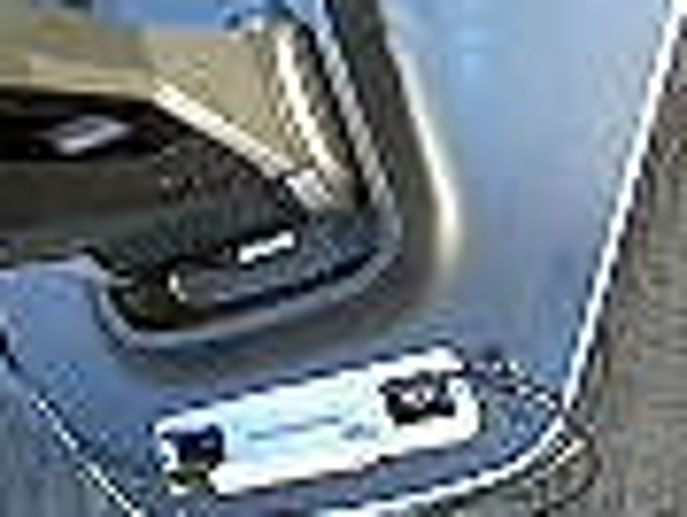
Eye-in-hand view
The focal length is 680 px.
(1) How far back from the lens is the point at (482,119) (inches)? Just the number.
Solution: 16.1
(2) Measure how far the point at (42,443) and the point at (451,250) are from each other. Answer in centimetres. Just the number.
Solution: 71.6
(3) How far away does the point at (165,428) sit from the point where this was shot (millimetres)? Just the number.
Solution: 481
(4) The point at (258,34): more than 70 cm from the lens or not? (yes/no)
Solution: no
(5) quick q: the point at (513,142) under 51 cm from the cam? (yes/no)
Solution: yes
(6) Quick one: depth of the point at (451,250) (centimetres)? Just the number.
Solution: 41.7
